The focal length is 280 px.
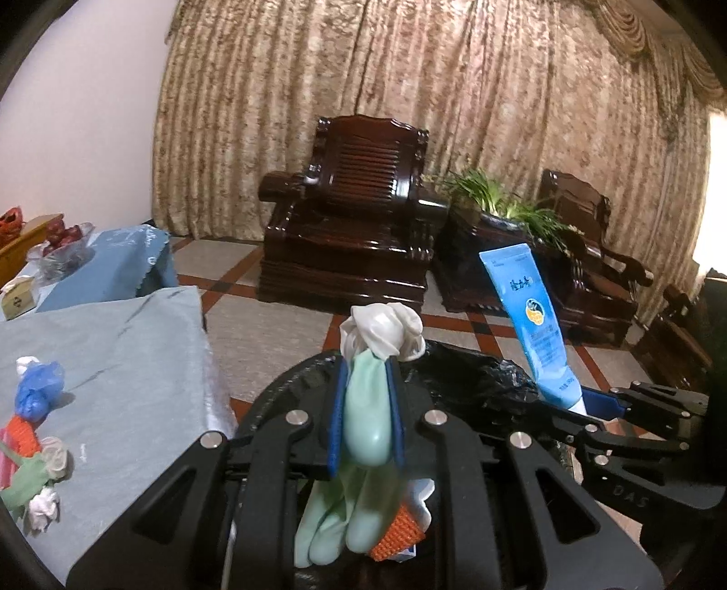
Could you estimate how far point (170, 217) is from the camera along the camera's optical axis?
1.93 m

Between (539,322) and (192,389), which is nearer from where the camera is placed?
(539,322)

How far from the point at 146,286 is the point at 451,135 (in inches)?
73.13

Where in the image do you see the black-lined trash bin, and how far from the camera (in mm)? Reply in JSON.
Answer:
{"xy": [473, 377], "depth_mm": 331}

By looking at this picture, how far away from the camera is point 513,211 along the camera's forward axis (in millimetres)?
1352

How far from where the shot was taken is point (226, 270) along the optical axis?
159.3cm

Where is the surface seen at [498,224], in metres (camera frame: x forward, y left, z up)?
(1.332, -0.697, 0.393)

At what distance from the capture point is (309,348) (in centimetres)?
110.8

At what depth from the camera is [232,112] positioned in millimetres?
1580

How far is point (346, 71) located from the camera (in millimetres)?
1400

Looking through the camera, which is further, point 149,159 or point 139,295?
point 149,159

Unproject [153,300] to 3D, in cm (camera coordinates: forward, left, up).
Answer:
(37.6, 36.1, -0.3)

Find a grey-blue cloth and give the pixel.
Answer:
[114, 354]

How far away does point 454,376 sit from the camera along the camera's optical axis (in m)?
0.35

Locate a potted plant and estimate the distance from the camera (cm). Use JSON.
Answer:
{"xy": [514, 204], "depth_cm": 137.3}

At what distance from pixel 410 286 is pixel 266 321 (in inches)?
26.41

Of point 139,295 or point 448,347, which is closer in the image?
point 448,347

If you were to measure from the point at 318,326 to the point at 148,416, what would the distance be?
1030 mm

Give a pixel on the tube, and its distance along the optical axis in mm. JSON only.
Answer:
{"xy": [532, 318], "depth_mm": 151}

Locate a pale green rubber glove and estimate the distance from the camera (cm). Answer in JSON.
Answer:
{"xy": [366, 422], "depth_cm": 8.7}

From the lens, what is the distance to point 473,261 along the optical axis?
4.541 ft

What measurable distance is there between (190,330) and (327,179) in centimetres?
148.4
